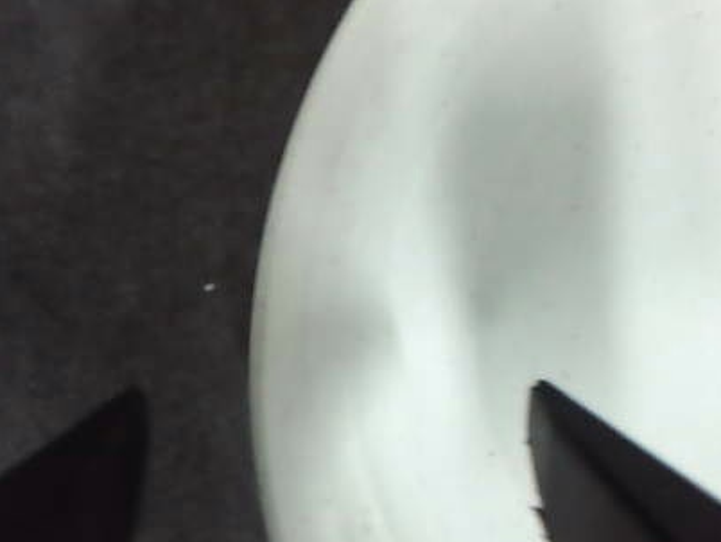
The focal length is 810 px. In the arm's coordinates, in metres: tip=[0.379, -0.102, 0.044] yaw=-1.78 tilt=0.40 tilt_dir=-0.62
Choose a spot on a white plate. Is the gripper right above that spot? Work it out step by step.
White plate: at (590, 162)
Where the gripper would land: (344, 405)
Gap right in the image ≈ 0.047 m
Gap up in the image ≈ 0.039 m
Image right, in the arm's axes = (cos(yaw), sin(yaw)) = (cos(-1.78), sin(-1.78)) = (-0.208, -0.978)
Image up, in the arm's axes = (-sin(yaw), cos(yaw)) = (0.978, -0.208)
Move = gap right × image right + gap up × image up = 0.047 × (-0.208, -0.978) + 0.039 × (0.978, -0.208) = (0.028, -0.054) m
New position = tip + move = (0.379, -0.102) + (0.028, -0.054) = (0.407, -0.156) m
Length of the move = √(0.028² + (-0.054)²) = 0.061 m
Lined up (within 0.02 m)? 0.061 ≥ 0.02, so no
